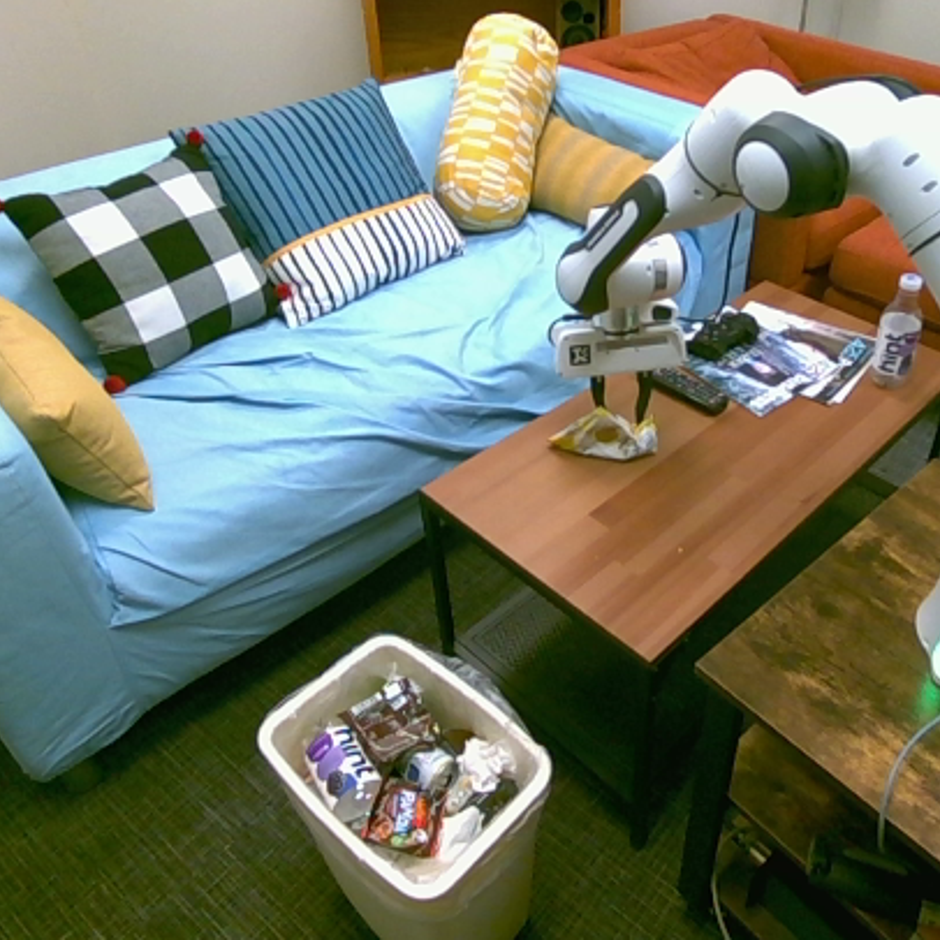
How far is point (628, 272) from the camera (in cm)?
119.5
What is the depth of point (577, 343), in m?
1.355
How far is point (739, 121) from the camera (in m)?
0.965
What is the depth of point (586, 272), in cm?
117.0
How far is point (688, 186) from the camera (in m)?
1.041
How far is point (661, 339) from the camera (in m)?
1.376
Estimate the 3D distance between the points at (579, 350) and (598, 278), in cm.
21.8
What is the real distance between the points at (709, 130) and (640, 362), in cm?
45.1
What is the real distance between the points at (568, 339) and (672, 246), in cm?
21.9
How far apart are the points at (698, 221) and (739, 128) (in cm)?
13.7
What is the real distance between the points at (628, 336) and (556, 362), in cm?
11.3
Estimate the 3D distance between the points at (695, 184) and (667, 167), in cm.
4.3
